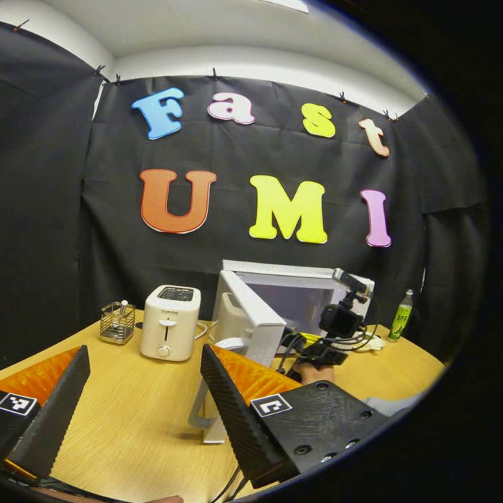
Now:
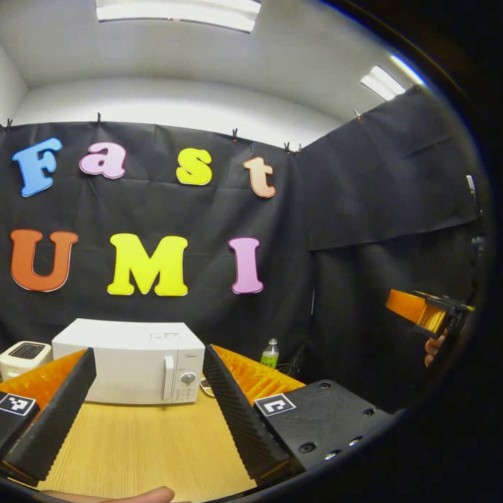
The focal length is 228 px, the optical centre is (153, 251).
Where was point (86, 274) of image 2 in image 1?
[225, 215]
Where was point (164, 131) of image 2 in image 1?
[281, 87]
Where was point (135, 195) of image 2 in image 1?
[269, 141]
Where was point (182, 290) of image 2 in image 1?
[322, 237]
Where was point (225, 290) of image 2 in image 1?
[360, 241]
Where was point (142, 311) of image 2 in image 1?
[282, 258]
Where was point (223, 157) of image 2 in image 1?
[339, 115]
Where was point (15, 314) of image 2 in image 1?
[142, 260]
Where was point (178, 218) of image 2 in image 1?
[312, 166]
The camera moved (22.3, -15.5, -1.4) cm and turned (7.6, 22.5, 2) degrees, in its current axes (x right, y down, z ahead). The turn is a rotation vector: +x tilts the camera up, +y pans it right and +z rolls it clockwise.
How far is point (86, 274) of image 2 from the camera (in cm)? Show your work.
Match in image 1: (225, 215)
Lens distortion: too large to triangulate
Estimated depth ≈ 94.1 cm
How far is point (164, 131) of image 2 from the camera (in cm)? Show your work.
Match in image 1: (281, 87)
Lens distortion: too large to triangulate
Estimated depth ≈ 110.0 cm
